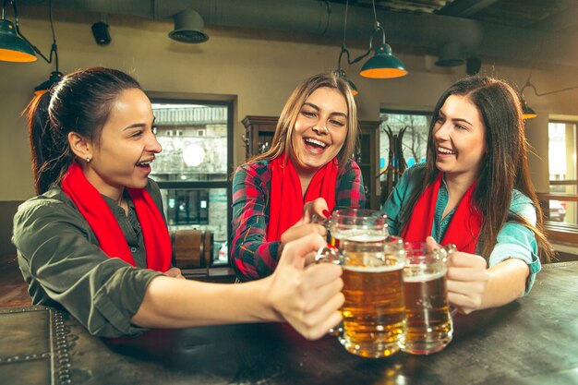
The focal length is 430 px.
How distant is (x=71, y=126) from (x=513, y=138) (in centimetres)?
159

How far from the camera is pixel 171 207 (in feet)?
18.5

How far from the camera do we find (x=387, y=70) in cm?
374

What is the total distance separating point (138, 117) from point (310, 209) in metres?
0.63

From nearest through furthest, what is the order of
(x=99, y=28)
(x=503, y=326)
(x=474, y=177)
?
(x=503, y=326)
(x=474, y=177)
(x=99, y=28)

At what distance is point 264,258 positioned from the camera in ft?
4.64

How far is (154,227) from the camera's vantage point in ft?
5.44

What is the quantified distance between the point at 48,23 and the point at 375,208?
4.24 metres

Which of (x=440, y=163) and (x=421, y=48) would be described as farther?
(x=421, y=48)

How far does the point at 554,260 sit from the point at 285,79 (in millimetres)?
3485

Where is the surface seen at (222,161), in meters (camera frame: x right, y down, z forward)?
(-0.87, -0.41, 5.67)

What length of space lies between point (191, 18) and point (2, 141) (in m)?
2.49

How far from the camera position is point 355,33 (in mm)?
4637

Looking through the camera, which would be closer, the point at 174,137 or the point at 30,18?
the point at 30,18

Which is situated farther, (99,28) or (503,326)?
(99,28)

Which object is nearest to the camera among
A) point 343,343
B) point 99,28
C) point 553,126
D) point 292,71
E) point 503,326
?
point 343,343

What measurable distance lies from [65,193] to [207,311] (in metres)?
0.79

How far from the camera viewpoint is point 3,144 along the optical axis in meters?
4.56

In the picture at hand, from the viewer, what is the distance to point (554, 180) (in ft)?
24.5

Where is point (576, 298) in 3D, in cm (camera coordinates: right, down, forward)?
(84, 31, 126)

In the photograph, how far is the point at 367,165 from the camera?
526 cm

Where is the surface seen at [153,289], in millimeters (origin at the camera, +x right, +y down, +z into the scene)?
(-274, 196, 874)

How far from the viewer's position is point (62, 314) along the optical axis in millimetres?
1140
